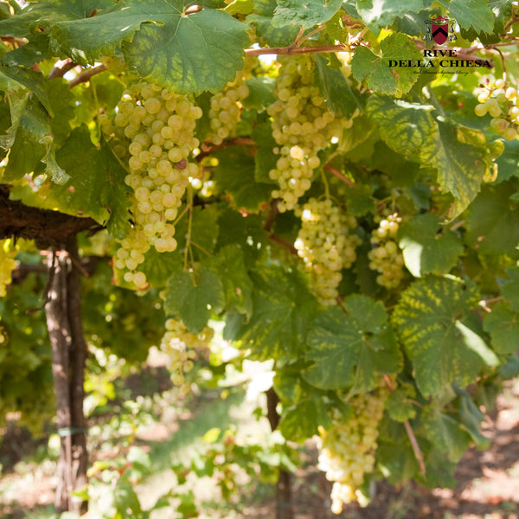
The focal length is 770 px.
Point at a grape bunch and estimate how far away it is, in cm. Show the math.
Pixel: (153, 167)
Opposite edges: (143, 286), (156, 86)
Span in pixels = sqrt((156 - 143)^2 + (286 - 86)^2) = 200 px
Physical span: about 22.4 cm
Distance = focal length * physical span / span in pixels = 770 * 22.4 / 200 = 86.2 cm
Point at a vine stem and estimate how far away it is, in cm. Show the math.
Pixel: (297, 50)
Opposite edges: (245, 52), (349, 48)
Span in pixels = sqrt((349 - 245)^2 + (52 - 48)^2) = 104 px
Physical span: about 11.5 cm
Distance = focal length * physical span / span in pixels = 770 * 11.5 / 104 = 85.1 cm
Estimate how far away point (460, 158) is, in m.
0.964
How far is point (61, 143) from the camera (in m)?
0.925
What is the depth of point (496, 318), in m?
1.147
